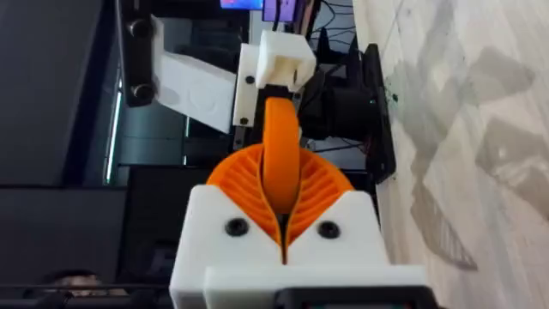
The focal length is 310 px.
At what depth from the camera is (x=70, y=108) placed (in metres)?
1.652

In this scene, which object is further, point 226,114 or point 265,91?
point 226,114

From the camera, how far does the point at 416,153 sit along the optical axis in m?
0.351

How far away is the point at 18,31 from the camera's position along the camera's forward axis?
5.521 ft

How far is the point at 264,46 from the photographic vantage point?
23.2cm

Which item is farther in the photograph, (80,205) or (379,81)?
(80,205)

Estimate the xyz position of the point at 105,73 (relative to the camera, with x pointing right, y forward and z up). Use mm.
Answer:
(-1145, 2070, 508)

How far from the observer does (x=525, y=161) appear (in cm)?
21.1

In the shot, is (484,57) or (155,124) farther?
(155,124)

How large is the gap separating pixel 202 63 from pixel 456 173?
262 mm

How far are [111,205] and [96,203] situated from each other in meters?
0.054

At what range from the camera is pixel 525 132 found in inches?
8.31

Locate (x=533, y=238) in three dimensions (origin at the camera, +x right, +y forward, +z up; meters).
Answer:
(0.166, 0.203, -0.057)

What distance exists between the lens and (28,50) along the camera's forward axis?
65.78 inches

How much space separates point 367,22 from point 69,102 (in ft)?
5.576

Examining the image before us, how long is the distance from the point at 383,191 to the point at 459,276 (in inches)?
6.81

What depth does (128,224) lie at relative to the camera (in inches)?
43.26

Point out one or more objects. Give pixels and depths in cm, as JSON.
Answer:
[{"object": "holder", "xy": [283, 60], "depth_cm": 22.4}]
